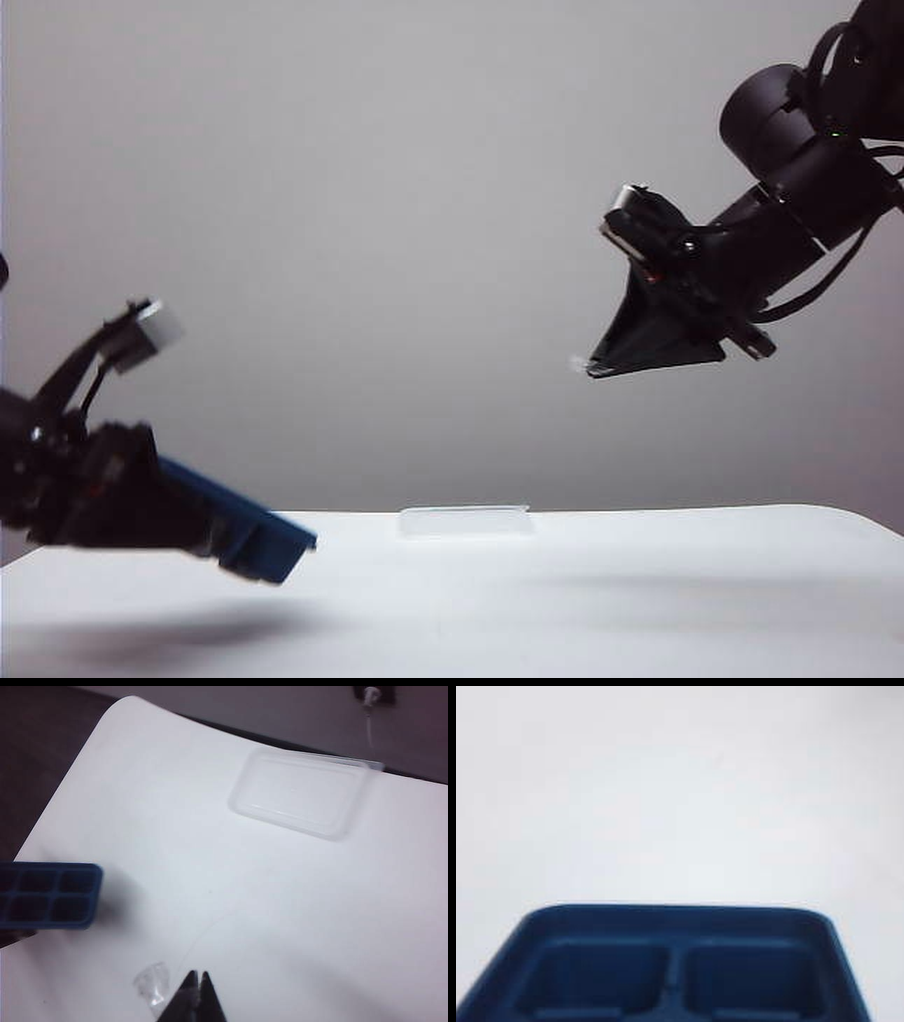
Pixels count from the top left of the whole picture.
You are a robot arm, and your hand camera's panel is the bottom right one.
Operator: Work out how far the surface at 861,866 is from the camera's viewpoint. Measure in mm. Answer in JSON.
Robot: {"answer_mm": 218}
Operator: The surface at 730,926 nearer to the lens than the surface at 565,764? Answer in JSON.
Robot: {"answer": true}
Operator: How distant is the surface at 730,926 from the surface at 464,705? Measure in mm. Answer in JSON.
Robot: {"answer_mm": 137}
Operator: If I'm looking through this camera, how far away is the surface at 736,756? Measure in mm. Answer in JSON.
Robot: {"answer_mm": 237}
